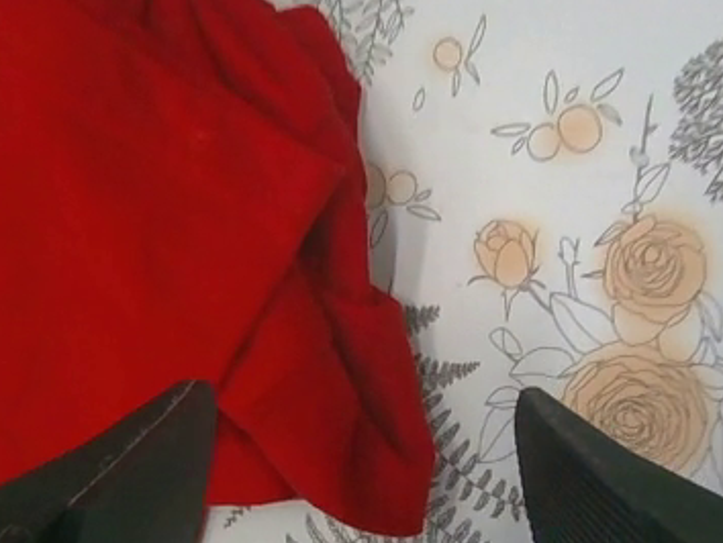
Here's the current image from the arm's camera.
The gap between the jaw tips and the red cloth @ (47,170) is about 0.10 m.
